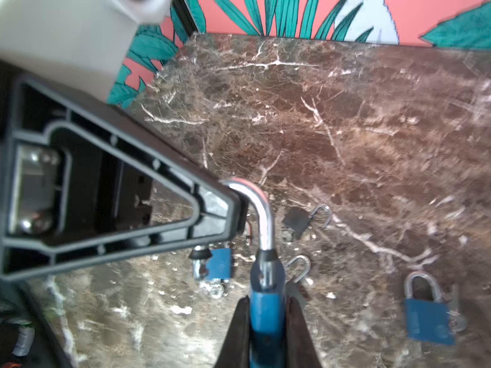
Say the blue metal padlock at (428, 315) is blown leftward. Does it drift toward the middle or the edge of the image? The middle.
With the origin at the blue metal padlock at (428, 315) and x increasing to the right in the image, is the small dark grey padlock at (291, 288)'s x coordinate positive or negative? Negative.
